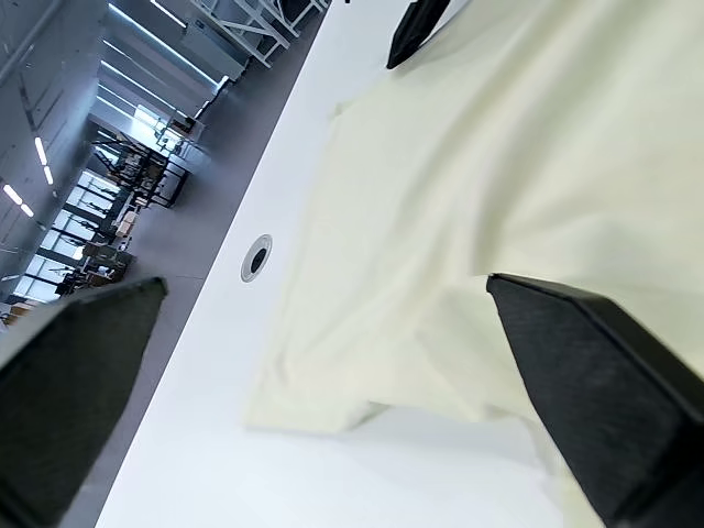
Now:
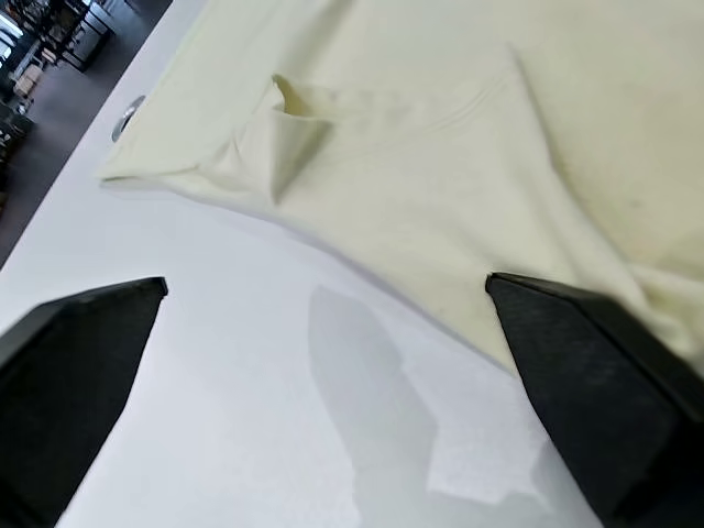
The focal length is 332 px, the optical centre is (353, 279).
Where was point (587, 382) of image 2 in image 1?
on the gripper
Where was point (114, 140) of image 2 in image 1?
[248, 283]
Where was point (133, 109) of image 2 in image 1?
[261, 251]
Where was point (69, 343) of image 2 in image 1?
on the gripper
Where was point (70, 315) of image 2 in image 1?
on the gripper
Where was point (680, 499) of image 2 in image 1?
on the gripper
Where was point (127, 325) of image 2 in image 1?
on the gripper
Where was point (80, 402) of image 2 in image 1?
on the gripper
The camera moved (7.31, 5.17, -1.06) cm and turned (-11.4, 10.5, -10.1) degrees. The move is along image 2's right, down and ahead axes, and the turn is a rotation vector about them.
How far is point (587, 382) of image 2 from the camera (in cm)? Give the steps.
Same point in image 1: it moves with the camera, so can't triangulate
Depth by eye: about 6.1 cm
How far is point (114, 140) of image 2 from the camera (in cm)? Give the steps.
Same point in image 1: (248, 283)
Lens distortion: small
With the camera's turn undone = (248, 283) rotated by (11.4, -10.5, 10.1) degrees = (180, 188)
Parallax in x = 180 - 114 = 66 px
Pixels from centre = 180 - 353 = -173 px
Depth = (focal length * move right - pixels from centre * move ahead) / parallax = (332 * 7.31 - (-173) * (-1.06)) / 66 = (2426.92 - 183.38) / 66 = 2243.54 / 66 = 34.0 cm
